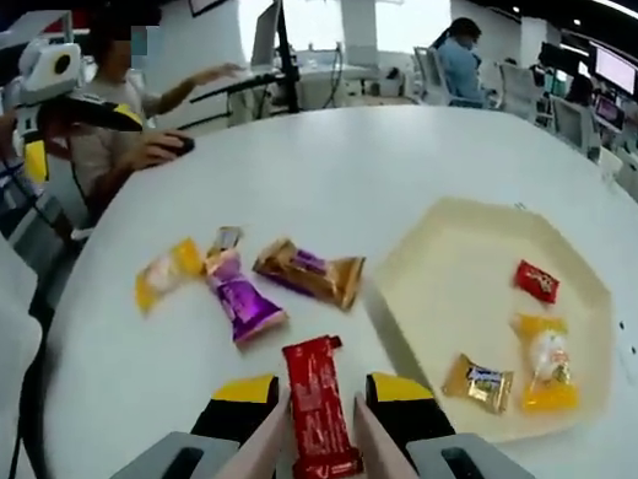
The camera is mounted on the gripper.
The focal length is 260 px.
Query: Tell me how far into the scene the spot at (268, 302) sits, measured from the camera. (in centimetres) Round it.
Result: 19 centimetres
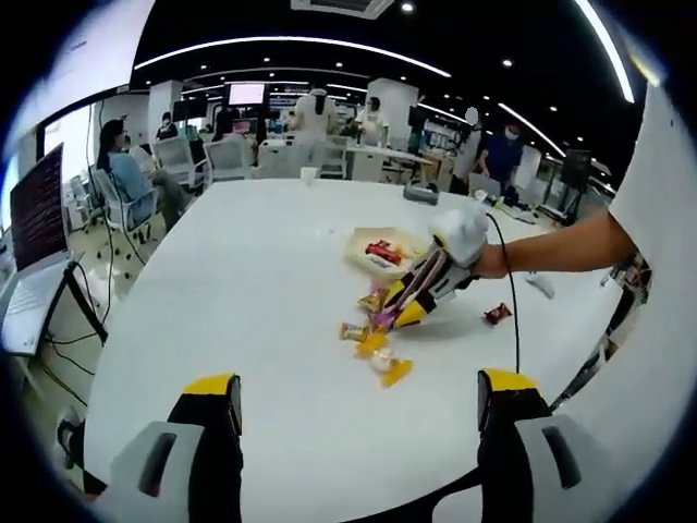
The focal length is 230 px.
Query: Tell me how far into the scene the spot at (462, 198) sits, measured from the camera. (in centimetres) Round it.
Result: 124 centimetres
